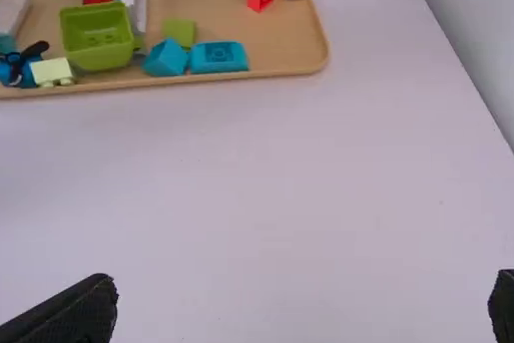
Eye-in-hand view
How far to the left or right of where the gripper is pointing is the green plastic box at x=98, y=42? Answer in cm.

21.8cm to the left, roughly.

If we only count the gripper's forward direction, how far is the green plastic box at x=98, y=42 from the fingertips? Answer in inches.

13.7in more.

